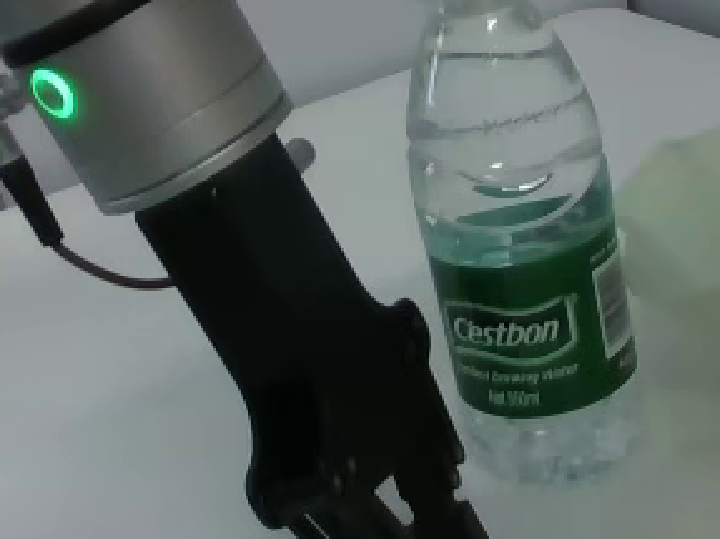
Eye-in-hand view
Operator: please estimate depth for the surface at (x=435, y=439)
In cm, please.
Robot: It's 42.2 cm away.
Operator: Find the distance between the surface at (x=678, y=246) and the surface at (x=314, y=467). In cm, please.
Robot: My estimate is 21.0 cm.
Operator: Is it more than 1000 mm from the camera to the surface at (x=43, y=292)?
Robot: No
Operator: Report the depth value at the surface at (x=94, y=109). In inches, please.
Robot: Around 14.2 in.
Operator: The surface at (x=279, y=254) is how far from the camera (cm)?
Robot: It's 38.0 cm away.
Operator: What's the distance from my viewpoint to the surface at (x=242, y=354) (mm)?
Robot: About 390 mm.
